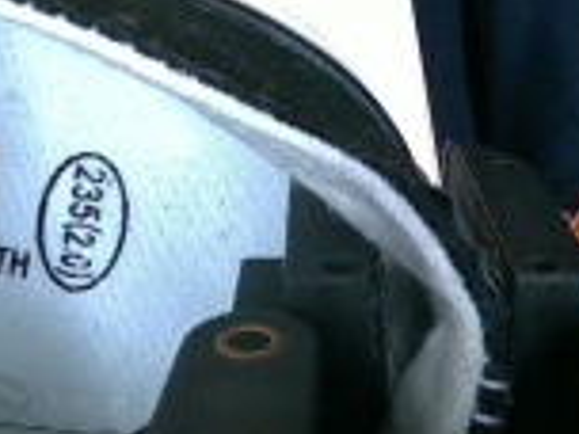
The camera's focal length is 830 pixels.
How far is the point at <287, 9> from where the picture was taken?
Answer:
13.6 cm
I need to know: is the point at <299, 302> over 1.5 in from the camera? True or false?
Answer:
true
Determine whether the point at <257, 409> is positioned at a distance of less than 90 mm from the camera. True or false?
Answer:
true
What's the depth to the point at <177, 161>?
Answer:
11.2 cm
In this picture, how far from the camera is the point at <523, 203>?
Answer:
9.5 cm
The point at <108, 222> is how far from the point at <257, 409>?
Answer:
5.4 cm
